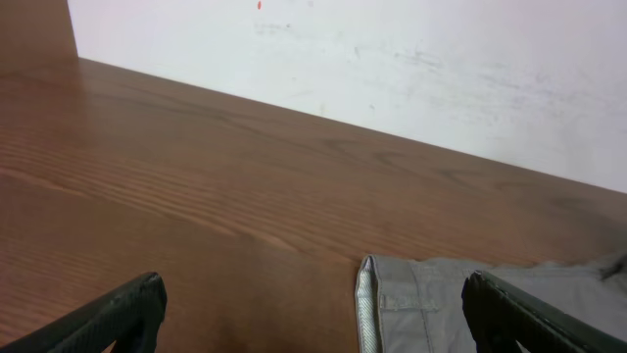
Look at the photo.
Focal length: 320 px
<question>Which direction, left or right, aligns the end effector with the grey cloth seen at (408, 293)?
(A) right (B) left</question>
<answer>(A) right</answer>
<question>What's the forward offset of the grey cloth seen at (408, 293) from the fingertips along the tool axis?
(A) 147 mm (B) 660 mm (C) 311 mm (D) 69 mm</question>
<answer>(A) 147 mm</answer>
